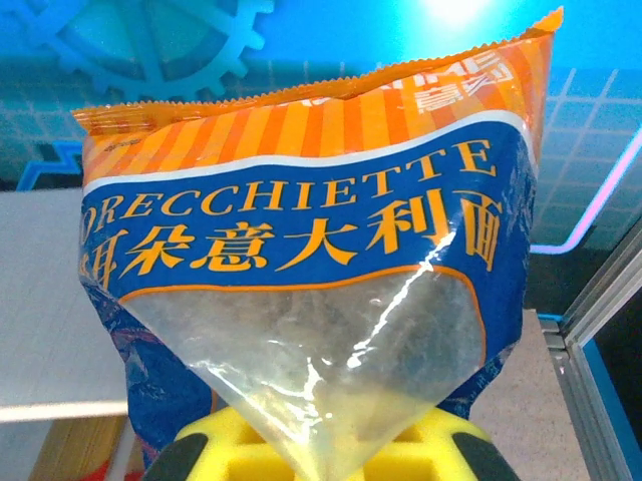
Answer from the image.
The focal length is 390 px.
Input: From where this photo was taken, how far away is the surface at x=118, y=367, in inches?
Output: 9.0 inches
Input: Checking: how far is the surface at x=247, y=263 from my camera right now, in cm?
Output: 8.1 centimetres
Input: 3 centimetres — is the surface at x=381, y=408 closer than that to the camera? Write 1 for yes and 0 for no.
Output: 0
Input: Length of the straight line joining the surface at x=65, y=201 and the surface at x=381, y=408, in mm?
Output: 362 millimetres
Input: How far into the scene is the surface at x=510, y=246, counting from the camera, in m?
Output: 0.085 metres
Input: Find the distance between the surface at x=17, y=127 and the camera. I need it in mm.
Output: 491 millimetres
